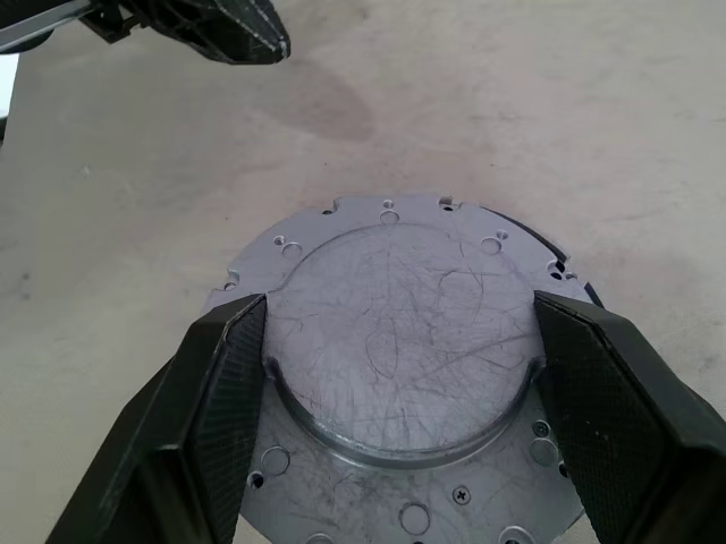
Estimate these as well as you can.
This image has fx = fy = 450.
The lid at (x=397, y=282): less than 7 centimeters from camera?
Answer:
No.
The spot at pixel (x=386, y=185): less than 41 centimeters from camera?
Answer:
Yes.
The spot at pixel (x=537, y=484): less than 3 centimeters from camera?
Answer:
No.
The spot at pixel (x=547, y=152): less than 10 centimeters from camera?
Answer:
No.
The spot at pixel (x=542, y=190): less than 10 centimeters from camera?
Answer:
No.
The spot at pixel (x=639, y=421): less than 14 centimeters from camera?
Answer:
Yes.
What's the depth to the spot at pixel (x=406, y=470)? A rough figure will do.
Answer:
8 centimeters.
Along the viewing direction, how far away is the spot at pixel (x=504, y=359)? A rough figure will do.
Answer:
9 centimeters.
